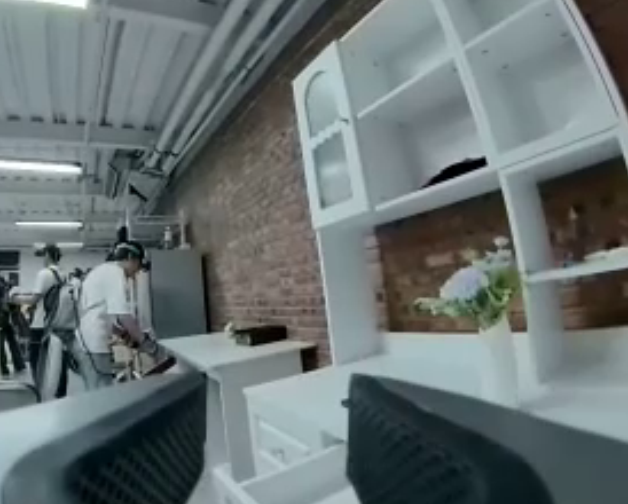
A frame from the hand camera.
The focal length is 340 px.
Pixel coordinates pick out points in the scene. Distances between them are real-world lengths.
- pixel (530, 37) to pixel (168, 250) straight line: 2.87 m.
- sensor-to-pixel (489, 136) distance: 0.75 m.
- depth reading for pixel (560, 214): 0.88 m.
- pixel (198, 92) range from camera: 2.32 m.
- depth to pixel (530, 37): 0.71 m.
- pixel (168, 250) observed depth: 2.87 m.
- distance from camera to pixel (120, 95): 2.54 m.
